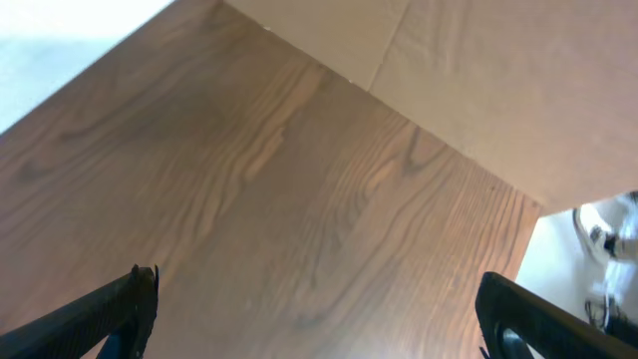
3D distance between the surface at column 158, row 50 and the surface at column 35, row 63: 0.178 m
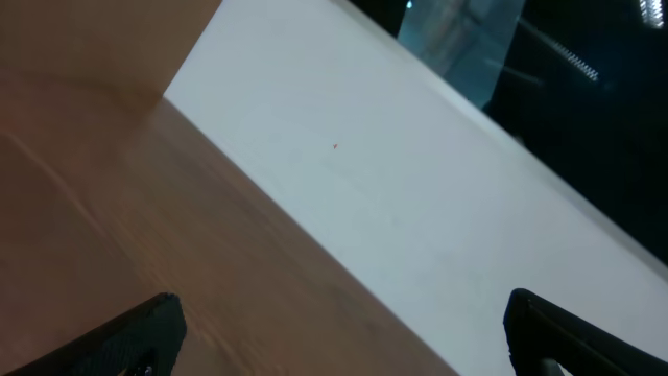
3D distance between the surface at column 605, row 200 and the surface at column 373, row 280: 0.457 m
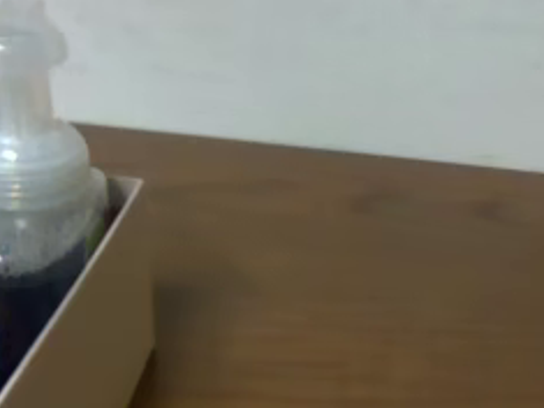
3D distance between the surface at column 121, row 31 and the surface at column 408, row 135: 0.228 m
